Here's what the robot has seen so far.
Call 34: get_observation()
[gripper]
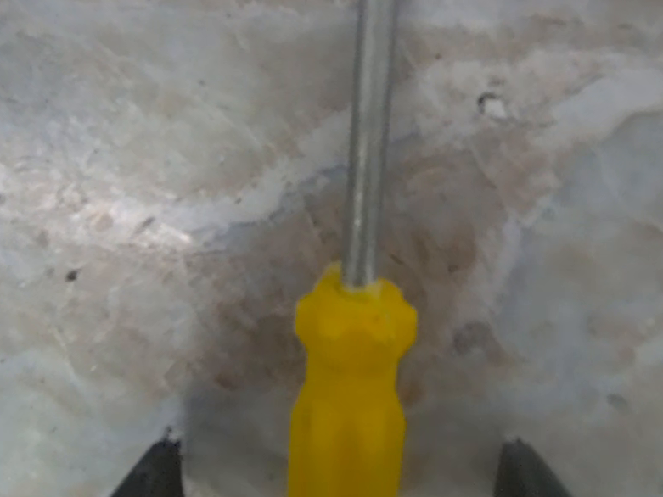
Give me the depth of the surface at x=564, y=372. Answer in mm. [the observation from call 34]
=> 95 mm.
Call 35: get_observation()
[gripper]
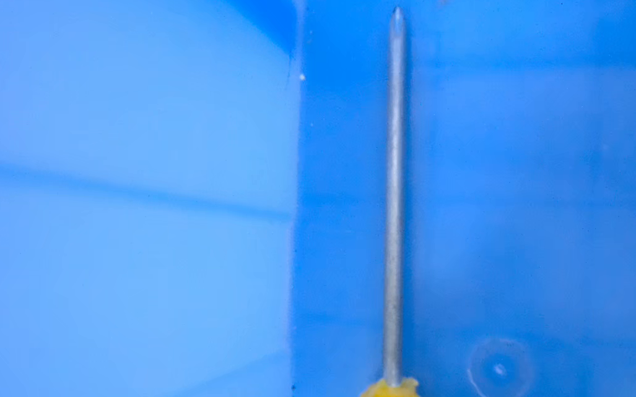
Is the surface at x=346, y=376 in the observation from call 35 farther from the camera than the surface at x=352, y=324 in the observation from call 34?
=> Yep.
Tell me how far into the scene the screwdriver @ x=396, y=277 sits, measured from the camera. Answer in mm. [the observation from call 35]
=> 114 mm.
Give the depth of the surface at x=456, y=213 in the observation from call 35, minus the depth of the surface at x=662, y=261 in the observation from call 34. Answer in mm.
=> 23 mm.
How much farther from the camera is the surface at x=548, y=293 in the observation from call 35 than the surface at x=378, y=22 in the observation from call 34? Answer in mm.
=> 22 mm.
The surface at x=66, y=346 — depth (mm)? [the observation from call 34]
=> 99 mm.
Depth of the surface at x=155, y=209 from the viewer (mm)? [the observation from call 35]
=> 92 mm.
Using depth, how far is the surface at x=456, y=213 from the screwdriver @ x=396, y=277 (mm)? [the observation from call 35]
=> 24 mm.
